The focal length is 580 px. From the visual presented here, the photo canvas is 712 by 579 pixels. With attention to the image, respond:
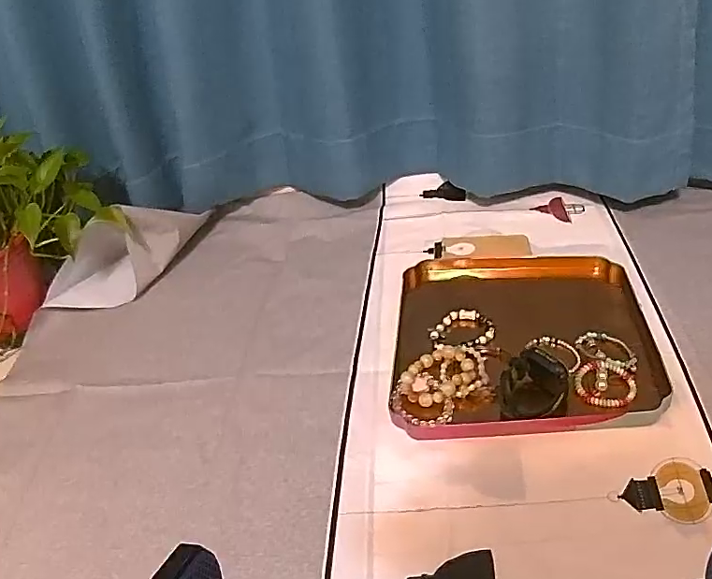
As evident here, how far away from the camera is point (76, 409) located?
60.3cm

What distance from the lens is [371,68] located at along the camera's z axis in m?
0.77

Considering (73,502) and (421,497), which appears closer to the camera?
(421,497)

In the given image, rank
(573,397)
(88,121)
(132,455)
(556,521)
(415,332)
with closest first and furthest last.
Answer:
(556,521)
(573,397)
(132,455)
(415,332)
(88,121)

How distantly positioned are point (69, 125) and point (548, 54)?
701 millimetres

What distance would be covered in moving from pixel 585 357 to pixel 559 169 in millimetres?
348

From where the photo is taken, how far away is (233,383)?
1.919 ft

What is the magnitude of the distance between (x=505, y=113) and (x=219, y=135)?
0.41m

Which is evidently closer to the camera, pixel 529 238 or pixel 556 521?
pixel 556 521

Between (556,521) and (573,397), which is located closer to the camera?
(556,521)

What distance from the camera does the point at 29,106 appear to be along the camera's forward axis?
76.0 centimetres

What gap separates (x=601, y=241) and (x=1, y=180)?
0.78 m

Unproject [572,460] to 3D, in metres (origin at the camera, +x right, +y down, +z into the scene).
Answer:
(0.174, 0.137, 0.428)

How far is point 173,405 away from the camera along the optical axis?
1.883 feet

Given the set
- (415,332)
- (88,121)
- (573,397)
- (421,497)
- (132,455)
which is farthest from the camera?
(88,121)

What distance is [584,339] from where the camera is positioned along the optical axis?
1.774ft

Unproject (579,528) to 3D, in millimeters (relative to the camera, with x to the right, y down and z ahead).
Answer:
(162, 176, 375)

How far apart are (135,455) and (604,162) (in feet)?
2.21

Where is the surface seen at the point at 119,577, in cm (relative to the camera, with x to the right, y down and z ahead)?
(-21.0, 22.8, 41.2)

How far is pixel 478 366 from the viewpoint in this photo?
1.750 feet

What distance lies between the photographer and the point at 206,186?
33.60 inches

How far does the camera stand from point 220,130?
82.2 centimetres

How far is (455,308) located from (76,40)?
67.9cm
